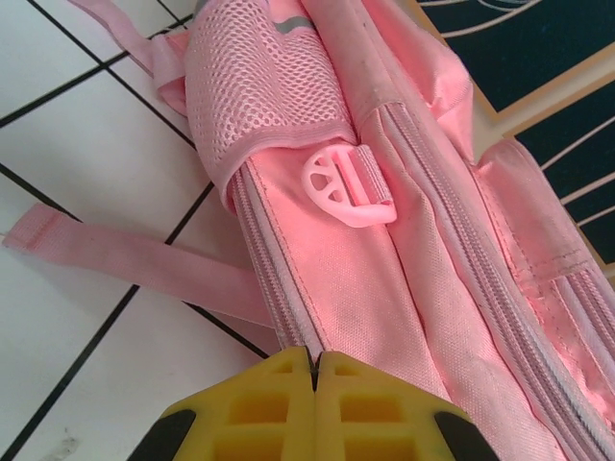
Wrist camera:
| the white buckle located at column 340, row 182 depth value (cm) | 14.8 |
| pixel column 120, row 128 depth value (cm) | 23.3 |
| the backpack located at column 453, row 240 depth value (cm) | 14.6 |
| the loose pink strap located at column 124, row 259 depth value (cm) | 19.9 |
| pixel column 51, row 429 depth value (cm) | 15.2 |
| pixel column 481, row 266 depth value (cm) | 14.3 |
